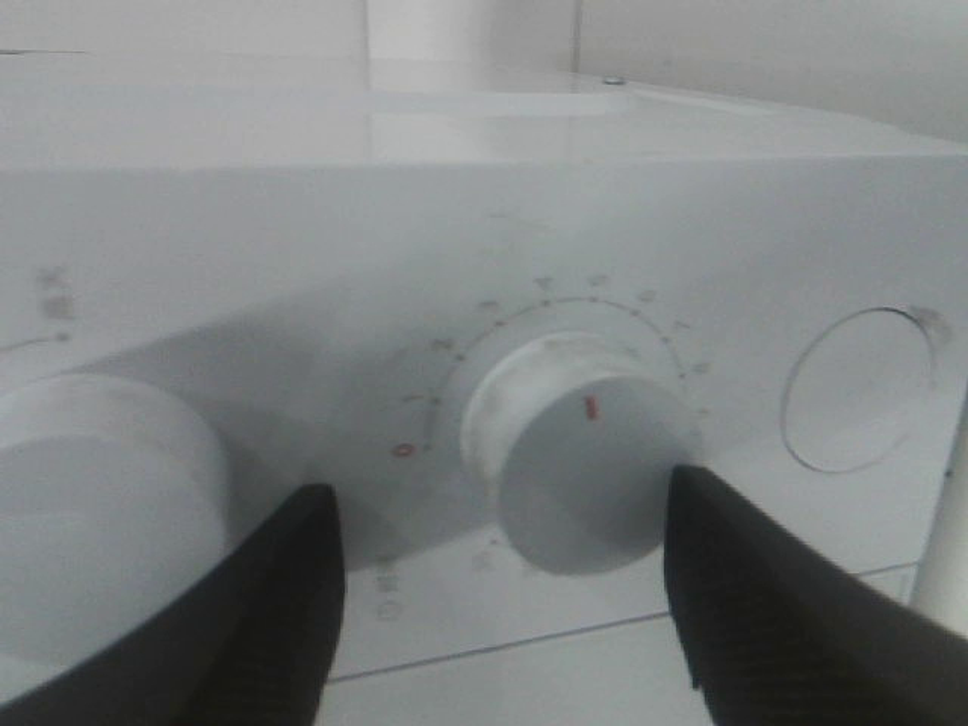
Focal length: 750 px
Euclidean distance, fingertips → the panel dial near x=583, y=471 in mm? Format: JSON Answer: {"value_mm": 19}
